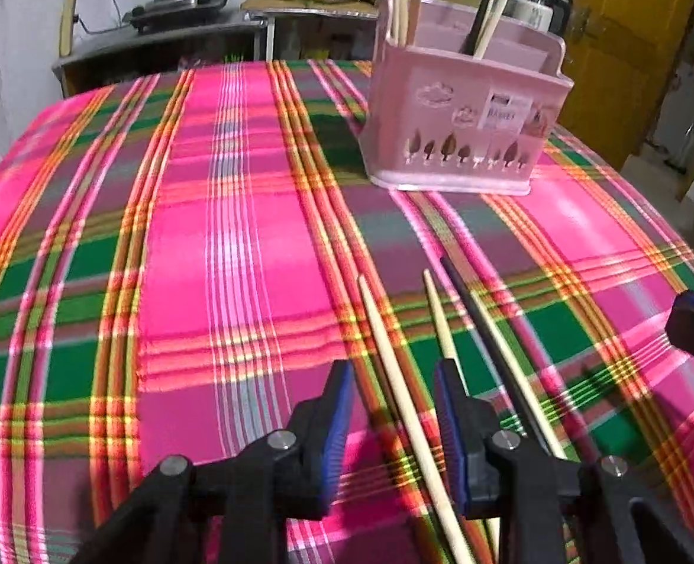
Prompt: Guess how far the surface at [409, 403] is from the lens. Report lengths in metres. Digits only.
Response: 0.156

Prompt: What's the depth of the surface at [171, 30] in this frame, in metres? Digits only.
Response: 0.803

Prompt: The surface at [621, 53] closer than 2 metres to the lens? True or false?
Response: true

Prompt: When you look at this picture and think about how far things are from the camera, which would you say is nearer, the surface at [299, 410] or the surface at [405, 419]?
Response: surface at [299, 410]

